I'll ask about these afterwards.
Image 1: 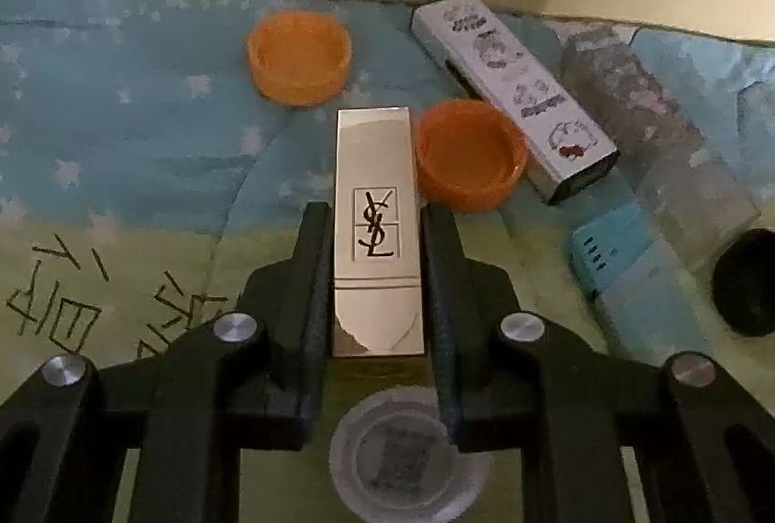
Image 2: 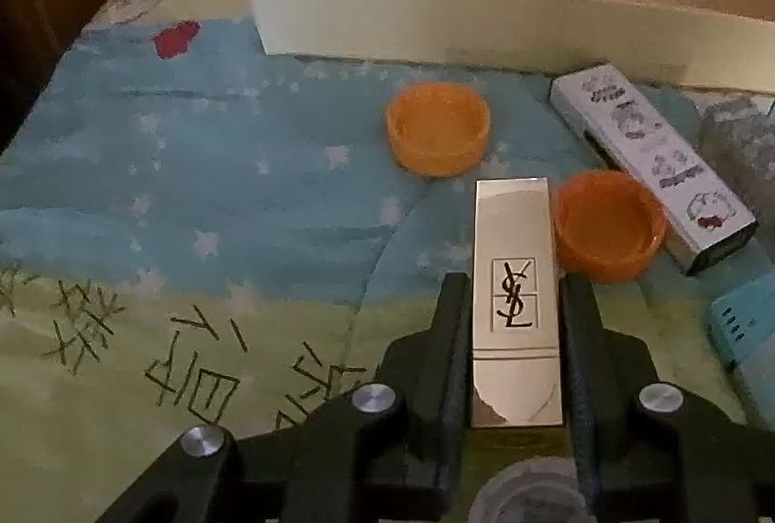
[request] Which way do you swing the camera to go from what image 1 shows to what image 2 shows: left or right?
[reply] left
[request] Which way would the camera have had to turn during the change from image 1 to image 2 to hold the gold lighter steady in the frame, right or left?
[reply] right
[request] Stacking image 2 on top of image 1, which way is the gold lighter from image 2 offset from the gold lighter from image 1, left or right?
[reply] right
